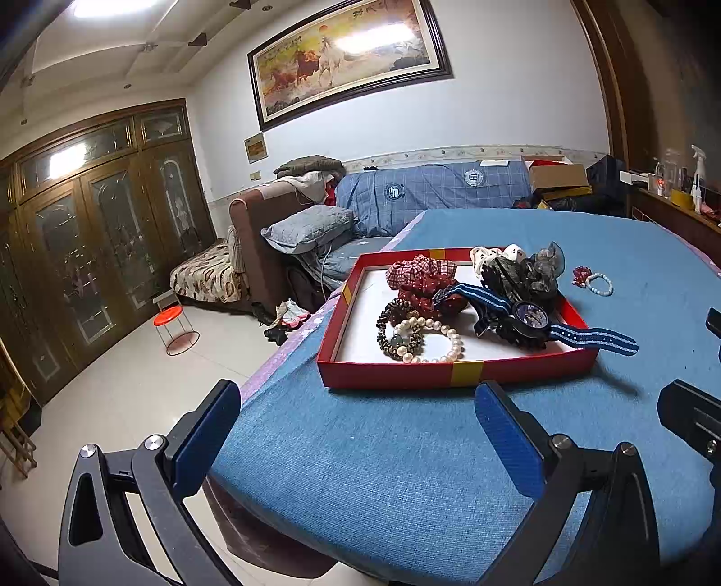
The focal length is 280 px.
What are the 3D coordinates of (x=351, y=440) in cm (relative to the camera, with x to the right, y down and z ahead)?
(-0.5, 10.7, 19.5)

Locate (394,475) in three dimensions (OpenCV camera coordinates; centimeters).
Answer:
(2.5, 11.9, 16.2)

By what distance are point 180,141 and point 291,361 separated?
394.2 centimetres

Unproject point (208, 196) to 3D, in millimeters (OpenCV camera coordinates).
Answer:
(-2049, -1439, 3197)

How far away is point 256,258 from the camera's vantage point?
175.6cm

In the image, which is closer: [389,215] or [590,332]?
[590,332]

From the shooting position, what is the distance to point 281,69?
6.214 ft

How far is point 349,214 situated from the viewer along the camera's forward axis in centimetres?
194.3

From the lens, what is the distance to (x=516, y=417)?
0.267 feet

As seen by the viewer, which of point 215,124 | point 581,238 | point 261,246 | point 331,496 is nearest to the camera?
point 331,496

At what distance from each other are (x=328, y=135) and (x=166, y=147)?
227.7cm

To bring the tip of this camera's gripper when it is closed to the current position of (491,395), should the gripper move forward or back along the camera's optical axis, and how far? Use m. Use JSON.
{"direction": "back", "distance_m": 0.033}

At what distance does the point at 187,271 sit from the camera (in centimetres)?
238.3

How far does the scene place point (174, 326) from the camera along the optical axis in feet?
6.928

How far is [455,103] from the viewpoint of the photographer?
153.6 cm

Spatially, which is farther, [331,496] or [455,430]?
[455,430]

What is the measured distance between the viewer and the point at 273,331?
181.6 centimetres

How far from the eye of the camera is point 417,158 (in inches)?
75.22

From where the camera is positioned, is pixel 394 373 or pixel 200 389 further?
pixel 200 389

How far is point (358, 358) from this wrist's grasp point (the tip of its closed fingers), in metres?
0.147

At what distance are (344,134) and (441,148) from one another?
0.844 meters

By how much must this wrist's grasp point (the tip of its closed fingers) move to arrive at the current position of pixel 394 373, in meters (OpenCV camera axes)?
(0.030, 0.025, 0.091)

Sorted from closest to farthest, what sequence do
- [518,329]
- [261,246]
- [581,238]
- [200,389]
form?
[518,329] → [581,238] → [200,389] → [261,246]

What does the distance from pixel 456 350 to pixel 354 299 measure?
6.65 inches

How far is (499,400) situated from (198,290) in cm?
270.9

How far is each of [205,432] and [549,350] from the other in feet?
0.932

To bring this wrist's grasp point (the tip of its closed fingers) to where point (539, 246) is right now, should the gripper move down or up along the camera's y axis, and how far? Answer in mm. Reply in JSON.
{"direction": "up", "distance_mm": 145}
